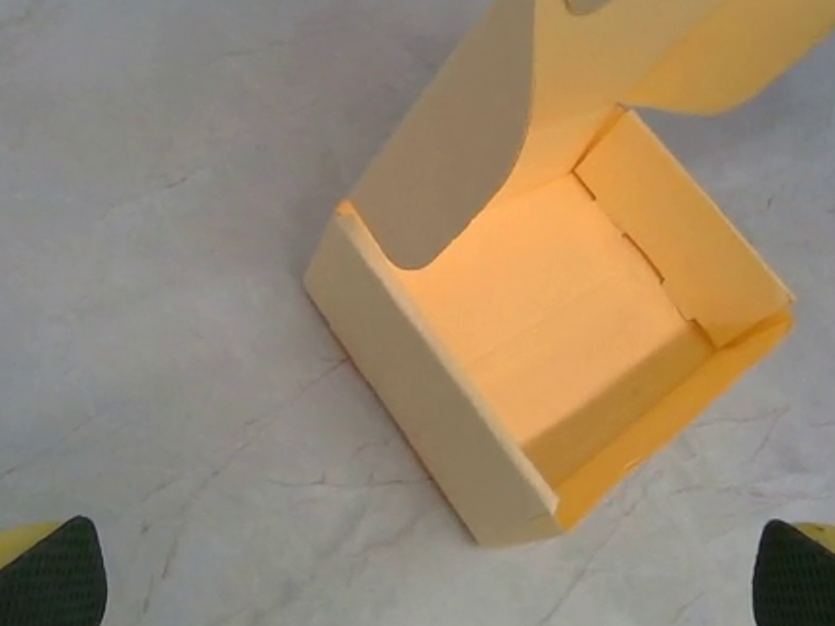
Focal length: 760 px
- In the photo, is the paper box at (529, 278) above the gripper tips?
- yes
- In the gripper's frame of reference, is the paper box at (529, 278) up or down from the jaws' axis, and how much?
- down by 5.4 cm
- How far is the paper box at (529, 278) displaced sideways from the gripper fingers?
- right by 4.1 cm
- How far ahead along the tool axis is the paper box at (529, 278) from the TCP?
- approx. 19.3 cm
